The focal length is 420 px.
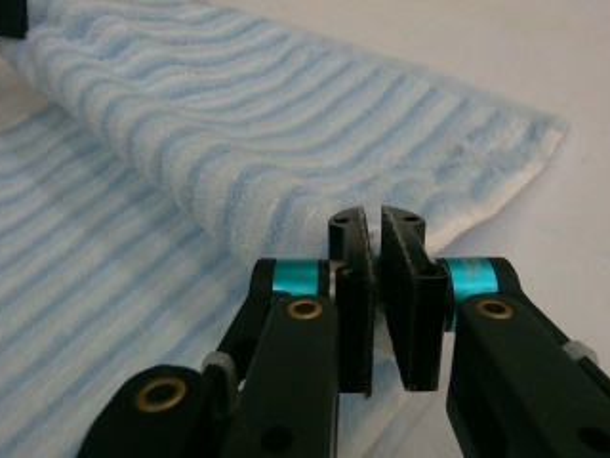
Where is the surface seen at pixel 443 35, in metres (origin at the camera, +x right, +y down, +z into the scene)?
(0.084, -0.118, 0.246)

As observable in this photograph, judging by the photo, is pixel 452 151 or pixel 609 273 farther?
pixel 452 151

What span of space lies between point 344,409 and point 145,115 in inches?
5.70

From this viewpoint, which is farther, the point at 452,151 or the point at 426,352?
the point at 452,151

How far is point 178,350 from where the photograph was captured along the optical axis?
0.15 meters

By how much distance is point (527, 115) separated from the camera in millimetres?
192

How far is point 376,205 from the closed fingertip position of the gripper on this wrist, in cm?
5.9

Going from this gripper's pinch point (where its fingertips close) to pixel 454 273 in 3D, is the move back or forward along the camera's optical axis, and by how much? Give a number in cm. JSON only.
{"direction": "back", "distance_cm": 3.4}

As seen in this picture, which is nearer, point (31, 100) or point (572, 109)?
point (572, 109)

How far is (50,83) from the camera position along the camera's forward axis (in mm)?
212

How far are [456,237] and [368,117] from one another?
77mm

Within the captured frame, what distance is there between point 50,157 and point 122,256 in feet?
0.30

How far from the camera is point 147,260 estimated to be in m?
0.17

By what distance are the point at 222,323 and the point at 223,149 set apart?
0.07m

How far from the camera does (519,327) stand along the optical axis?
0.201 ft

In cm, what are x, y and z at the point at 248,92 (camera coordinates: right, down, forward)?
(-3.0, -7.3, 22.3)

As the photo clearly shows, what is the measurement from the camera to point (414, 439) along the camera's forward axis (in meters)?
0.12

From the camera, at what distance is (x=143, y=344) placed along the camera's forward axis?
0.15m

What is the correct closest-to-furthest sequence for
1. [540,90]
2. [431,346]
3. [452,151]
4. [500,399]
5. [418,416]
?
[500,399]
[431,346]
[418,416]
[452,151]
[540,90]

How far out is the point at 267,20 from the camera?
0.28 metres

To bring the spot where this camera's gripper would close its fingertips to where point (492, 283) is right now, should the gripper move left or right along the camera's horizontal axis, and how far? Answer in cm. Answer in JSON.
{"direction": "right", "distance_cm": 1.9}

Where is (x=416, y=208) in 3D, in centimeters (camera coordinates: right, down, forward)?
(4.3, -0.8, 15.7)

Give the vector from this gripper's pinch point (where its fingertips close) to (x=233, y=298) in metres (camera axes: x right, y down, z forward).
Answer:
(-0.042, 0.019, 0.045)

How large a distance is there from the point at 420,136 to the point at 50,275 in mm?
170

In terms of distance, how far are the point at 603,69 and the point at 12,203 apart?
1.006ft

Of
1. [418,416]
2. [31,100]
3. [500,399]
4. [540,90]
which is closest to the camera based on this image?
[500,399]

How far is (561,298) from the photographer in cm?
13.7
